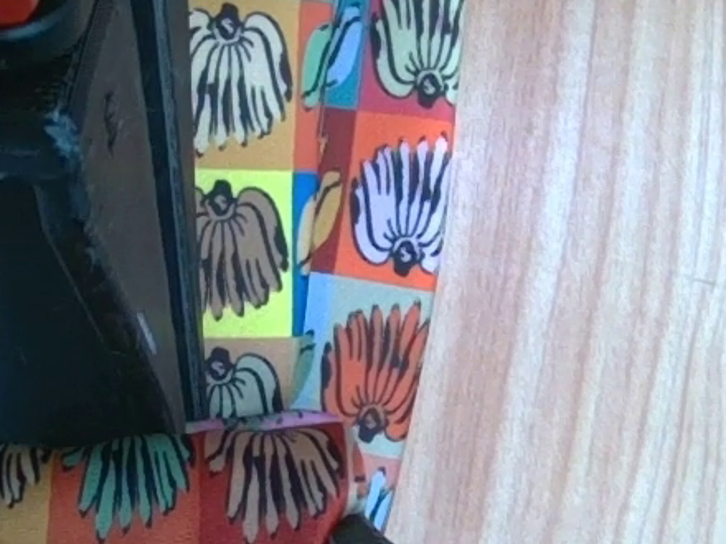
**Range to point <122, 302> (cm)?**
8.6 centimetres

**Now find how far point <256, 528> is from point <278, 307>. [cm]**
5.0 centimetres

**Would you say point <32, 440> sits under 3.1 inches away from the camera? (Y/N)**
N

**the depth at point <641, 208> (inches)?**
6.6 inches

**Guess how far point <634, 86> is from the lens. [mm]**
169 millimetres

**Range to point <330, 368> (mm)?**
156 millimetres

